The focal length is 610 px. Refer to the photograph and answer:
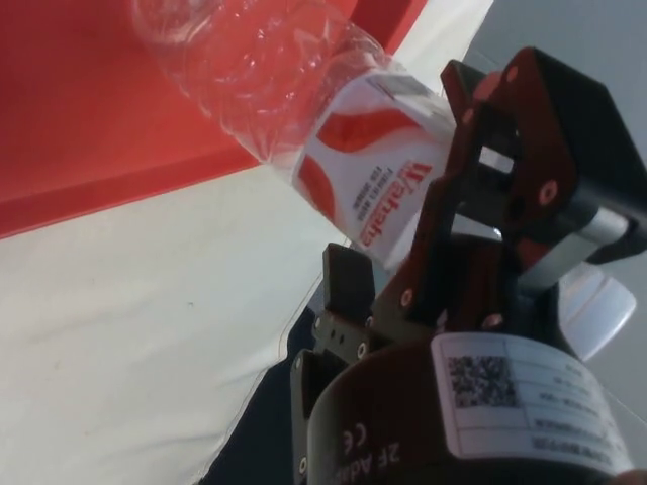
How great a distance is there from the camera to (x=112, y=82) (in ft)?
0.919

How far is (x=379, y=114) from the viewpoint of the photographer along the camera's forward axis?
0.715ft

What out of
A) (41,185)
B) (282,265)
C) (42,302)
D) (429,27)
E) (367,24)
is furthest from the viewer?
(282,265)

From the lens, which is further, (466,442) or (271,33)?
(271,33)

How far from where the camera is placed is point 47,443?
1.649ft

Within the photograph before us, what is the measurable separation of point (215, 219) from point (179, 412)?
1.139 ft

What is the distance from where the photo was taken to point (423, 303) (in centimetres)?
14.4

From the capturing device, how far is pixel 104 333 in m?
0.446

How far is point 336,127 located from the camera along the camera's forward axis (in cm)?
22.4

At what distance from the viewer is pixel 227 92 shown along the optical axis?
0.256 meters

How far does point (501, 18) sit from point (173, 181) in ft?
3.290

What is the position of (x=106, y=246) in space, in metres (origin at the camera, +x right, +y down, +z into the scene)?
(-0.131, -0.004, 0.369)

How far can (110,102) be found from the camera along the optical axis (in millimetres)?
288

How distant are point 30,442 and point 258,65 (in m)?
0.379

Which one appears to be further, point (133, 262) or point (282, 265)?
point (282, 265)

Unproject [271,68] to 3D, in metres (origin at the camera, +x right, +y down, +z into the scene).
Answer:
(-0.021, -0.073, 0.242)

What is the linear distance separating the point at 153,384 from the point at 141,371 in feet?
0.155

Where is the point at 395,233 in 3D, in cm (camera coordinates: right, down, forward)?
(2.5, -0.7, 21.9)

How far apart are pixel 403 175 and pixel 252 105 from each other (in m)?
0.074

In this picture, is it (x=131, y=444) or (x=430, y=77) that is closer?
(x=430, y=77)

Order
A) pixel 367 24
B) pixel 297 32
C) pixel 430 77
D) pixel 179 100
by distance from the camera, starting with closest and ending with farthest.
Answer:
pixel 297 32 < pixel 179 100 < pixel 367 24 < pixel 430 77

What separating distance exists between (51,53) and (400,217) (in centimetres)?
15.3

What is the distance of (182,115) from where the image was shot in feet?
1.098
